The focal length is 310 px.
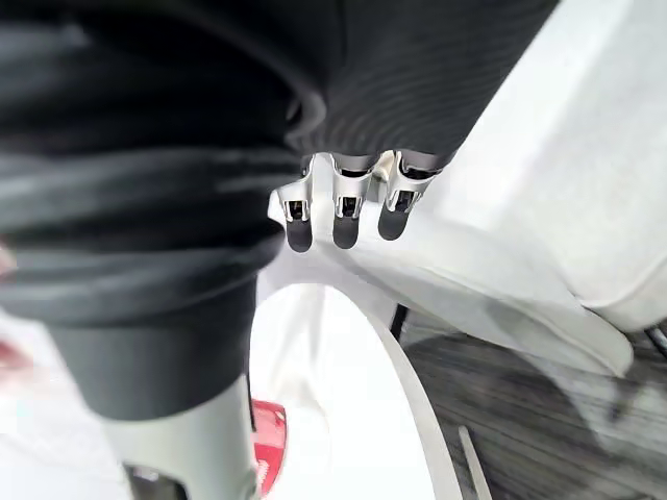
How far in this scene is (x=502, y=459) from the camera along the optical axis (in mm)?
609

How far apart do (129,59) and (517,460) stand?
2.568 feet

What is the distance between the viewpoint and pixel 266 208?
6.4 cm

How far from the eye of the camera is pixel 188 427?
0.06 metres

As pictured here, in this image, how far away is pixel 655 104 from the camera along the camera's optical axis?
26.8cm

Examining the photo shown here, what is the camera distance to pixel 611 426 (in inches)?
19.60

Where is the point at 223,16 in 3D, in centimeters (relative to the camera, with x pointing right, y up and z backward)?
(-1.3, 3.3, -4.2)

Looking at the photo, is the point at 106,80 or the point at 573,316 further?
the point at 573,316

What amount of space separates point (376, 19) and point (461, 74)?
0.073 feet

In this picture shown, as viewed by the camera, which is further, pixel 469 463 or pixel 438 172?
pixel 469 463

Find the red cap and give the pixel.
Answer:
(270, 442)

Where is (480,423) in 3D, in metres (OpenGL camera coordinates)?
(0.333, -0.343, -0.669)

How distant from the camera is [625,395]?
497mm

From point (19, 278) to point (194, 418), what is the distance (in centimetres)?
3.7

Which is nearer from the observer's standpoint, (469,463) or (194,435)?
(194,435)

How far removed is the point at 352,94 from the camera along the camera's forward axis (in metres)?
0.06

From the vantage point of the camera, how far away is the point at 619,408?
0.50 metres
